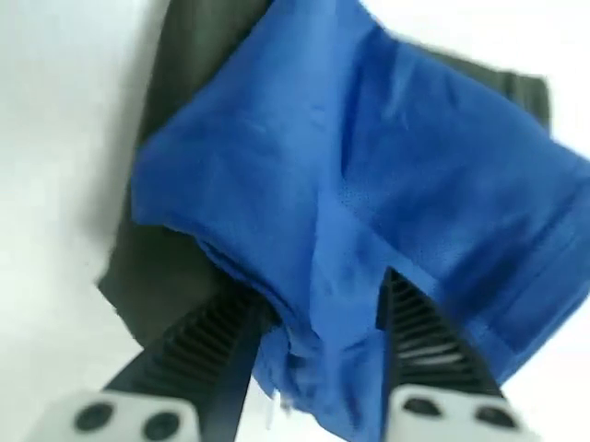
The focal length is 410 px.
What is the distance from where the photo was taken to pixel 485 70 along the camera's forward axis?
21.8 cm

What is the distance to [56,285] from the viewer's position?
0.603ft

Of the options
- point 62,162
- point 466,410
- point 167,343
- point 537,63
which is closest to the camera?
point 466,410

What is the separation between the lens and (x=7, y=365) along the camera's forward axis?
18.3cm

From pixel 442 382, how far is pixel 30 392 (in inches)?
7.38

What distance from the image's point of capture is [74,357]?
0.189m

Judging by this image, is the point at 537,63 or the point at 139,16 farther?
the point at 537,63

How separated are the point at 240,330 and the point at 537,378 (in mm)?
227

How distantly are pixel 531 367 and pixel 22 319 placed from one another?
27.2 centimetres

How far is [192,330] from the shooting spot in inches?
3.96

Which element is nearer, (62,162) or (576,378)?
(62,162)

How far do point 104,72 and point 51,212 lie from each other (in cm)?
6.4

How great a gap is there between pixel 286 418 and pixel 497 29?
0.233 m

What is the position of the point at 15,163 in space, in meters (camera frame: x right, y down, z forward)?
(-0.121, -0.024, 0.174)

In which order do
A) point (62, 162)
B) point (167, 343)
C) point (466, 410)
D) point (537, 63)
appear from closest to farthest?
1. point (466, 410)
2. point (167, 343)
3. point (62, 162)
4. point (537, 63)

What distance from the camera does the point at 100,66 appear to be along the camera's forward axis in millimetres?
178

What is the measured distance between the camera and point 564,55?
9.21 inches

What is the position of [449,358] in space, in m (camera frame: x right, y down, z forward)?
(0.031, 0.030, 0.090)

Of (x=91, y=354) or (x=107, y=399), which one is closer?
(x=107, y=399)

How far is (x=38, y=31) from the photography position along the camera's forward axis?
0.561ft

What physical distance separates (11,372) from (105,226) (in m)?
0.077

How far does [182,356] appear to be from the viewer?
92 millimetres

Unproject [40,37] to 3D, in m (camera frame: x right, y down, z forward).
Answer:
(-0.109, -0.076, 0.172)
